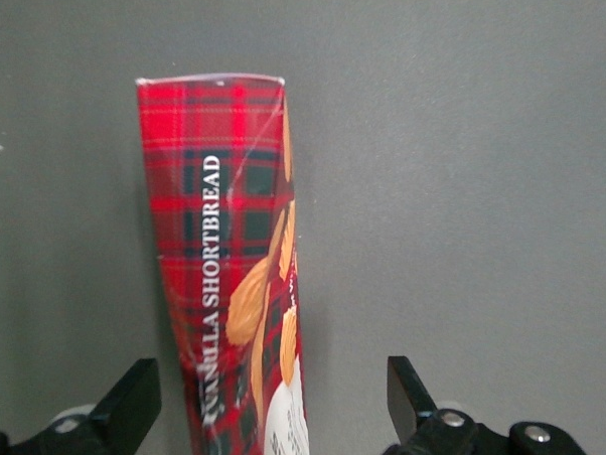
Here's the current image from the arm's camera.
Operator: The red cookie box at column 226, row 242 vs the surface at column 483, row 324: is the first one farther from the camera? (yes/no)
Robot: No
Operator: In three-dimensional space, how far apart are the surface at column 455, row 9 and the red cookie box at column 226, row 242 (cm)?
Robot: Looks like 19.2 cm.
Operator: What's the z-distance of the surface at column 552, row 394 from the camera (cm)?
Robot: 23.5 cm, roughly.
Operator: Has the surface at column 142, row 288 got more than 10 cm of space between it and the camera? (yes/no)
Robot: Yes
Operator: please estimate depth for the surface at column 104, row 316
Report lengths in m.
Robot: It's roughly 0.212 m from the lens.
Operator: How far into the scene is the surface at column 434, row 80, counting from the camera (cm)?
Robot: It's 21.5 cm away.
